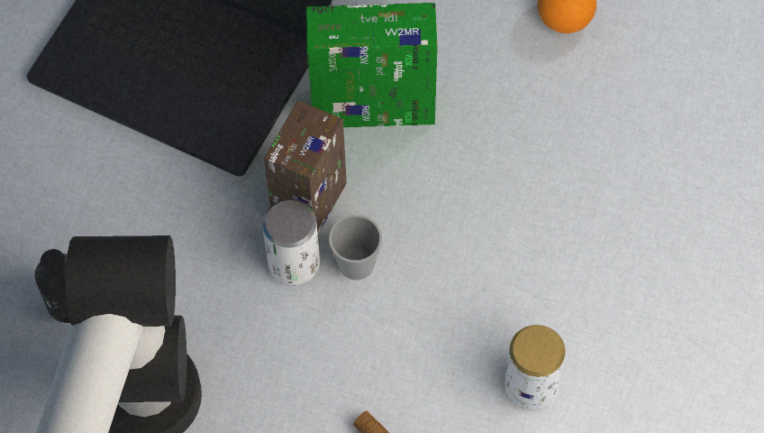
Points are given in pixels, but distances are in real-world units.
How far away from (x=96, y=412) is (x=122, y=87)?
0.575 metres

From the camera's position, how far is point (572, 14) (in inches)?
102.34

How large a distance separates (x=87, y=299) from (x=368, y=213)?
49.7 centimetres

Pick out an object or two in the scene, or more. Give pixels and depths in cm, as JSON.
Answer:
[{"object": "box", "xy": [374, 62], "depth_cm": 244.7}, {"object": "cup", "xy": [356, 245], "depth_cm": 251.2}]

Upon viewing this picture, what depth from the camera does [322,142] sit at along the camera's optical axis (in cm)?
239.0

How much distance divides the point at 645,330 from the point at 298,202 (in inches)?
18.24

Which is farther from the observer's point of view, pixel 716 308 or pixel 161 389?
pixel 716 308

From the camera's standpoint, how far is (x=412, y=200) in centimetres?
255.0

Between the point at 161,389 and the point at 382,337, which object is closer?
the point at 161,389

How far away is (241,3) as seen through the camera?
265.6 centimetres

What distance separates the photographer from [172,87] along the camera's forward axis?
261.2cm

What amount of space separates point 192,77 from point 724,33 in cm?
71.6

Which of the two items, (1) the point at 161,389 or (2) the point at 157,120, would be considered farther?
(2) the point at 157,120

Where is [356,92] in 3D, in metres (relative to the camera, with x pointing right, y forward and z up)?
(-0.033, 2.513, 0.158)

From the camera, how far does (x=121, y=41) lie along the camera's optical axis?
2.644 metres

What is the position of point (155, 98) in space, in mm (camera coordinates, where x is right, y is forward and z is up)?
(-299, 2605, 155)

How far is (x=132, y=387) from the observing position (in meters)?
2.281

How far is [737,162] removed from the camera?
2.569m
